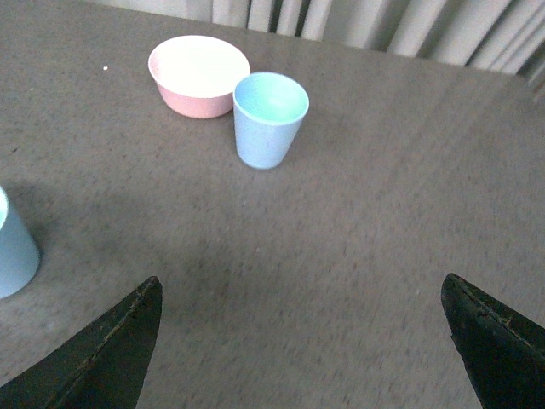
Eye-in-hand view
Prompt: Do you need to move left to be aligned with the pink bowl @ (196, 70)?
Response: Yes

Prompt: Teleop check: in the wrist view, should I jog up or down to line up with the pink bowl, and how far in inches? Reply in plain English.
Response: About 0.1 inches up.

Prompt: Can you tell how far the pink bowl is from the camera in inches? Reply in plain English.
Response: Somewhere near 18.0 inches.

